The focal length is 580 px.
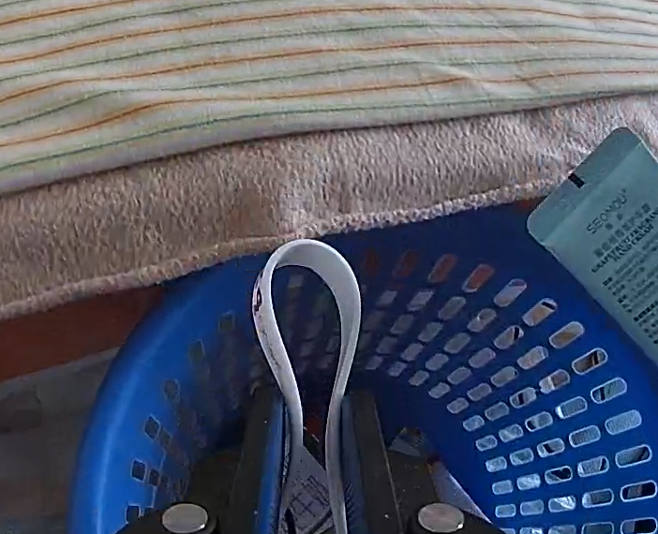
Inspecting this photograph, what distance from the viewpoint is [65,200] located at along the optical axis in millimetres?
138

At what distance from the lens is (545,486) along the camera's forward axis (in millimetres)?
310

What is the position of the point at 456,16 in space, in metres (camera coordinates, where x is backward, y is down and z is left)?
(-0.194, -0.091, -0.047)

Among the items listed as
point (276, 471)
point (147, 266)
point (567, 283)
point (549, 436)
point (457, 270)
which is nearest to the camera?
point (276, 471)

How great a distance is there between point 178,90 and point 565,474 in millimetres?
278

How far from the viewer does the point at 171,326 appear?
0.620 feet

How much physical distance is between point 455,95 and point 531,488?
25.7 cm

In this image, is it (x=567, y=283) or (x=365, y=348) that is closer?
(x=567, y=283)

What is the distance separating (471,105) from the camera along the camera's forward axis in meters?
0.174

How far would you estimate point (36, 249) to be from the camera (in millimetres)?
137

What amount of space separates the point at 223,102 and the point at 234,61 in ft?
0.073

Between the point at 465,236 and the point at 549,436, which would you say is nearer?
the point at 465,236

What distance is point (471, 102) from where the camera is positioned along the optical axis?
6.86 inches

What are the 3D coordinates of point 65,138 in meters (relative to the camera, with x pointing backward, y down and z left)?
(-0.139, -0.034, 0.070)

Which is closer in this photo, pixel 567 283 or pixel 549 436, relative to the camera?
pixel 567 283

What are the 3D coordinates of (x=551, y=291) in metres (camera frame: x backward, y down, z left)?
(-0.250, 0.011, -0.102)

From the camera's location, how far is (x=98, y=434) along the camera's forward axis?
0.168 metres

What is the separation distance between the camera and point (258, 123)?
15.1cm

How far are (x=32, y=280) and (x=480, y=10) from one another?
7.05 inches

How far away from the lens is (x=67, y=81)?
0.148 meters

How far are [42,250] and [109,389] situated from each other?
5.8 cm

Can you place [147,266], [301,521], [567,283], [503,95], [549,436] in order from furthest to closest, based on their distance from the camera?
[301,521], [549,436], [567,283], [503,95], [147,266]

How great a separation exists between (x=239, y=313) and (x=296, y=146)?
100mm
